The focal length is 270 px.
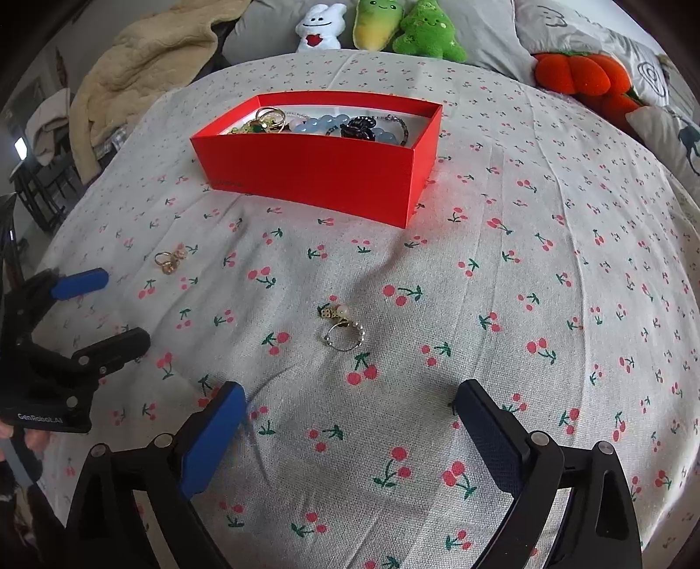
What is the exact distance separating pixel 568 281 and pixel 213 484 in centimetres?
21.8

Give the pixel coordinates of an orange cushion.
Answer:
(577, 74)

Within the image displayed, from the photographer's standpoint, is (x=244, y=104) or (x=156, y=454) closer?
(x=156, y=454)

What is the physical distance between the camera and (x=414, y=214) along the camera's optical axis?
0.534ft

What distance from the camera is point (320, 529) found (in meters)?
0.076

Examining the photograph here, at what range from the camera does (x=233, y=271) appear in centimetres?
15.0

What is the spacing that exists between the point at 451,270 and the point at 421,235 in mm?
29

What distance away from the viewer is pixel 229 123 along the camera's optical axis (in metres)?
0.180

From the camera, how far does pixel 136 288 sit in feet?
0.486

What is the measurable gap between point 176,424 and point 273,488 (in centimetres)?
5.8

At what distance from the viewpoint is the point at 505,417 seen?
0.243 ft

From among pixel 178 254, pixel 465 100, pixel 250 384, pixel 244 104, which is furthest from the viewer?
pixel 465 100

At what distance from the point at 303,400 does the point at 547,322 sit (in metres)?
0.130

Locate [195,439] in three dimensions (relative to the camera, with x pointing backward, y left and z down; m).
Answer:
(-0.066, 0.048, 0.041)

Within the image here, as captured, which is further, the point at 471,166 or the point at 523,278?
the point at 471,166

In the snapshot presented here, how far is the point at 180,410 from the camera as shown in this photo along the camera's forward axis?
105 millimetres

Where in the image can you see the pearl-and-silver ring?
(344, 329)

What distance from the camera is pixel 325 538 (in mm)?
74

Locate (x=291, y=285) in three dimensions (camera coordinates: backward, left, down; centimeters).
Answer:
(-14.1, 3.2, -1.2)
